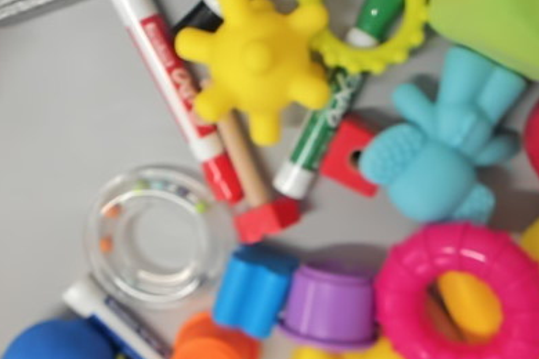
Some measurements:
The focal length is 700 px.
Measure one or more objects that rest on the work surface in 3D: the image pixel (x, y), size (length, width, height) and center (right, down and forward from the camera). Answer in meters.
- purple toy cup: [331, 307]; [0.050, 0.040, 0.050]; [0.036, 0.064, 0.386] m

